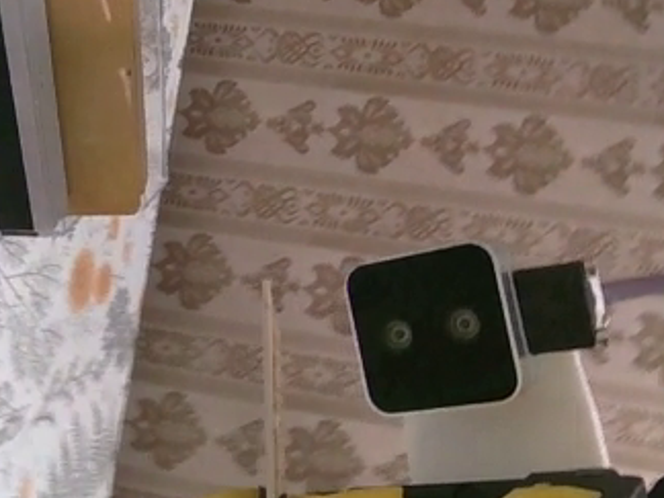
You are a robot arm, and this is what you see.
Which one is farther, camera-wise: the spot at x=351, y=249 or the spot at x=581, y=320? The spot at x=351, y=249
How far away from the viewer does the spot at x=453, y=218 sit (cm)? 69.3 cm
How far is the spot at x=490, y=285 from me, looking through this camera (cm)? 20.4 cm
